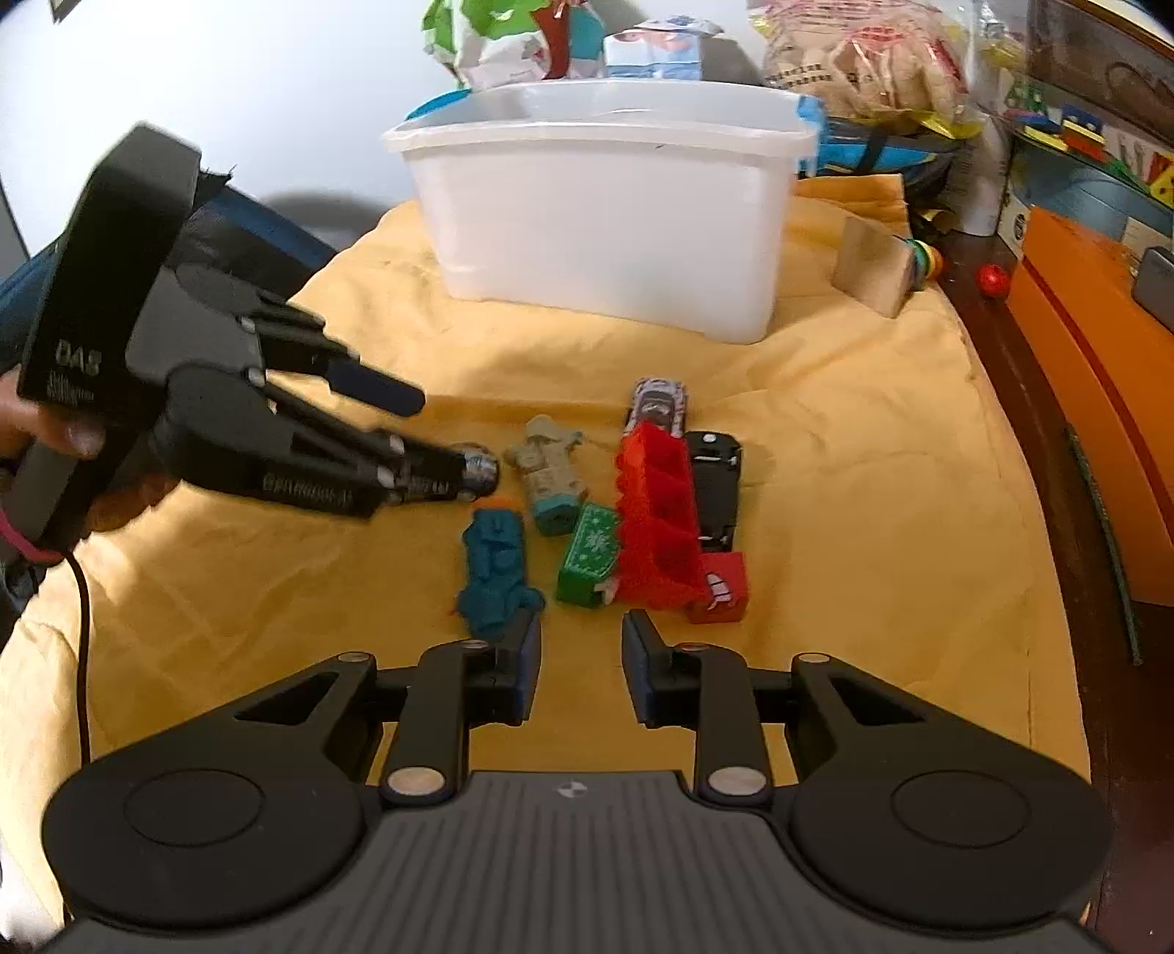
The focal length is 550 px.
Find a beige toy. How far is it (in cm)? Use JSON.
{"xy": [551, 470], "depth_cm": 23.9}
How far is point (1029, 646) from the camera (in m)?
0.163
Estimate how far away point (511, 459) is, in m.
0.260
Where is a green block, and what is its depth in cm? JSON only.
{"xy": [587, 553], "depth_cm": 20.4}
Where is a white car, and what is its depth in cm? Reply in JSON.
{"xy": [656, 404], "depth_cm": 26.3}
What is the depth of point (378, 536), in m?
0.242
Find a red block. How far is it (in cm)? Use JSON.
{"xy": [656, 525], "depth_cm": 19.3}
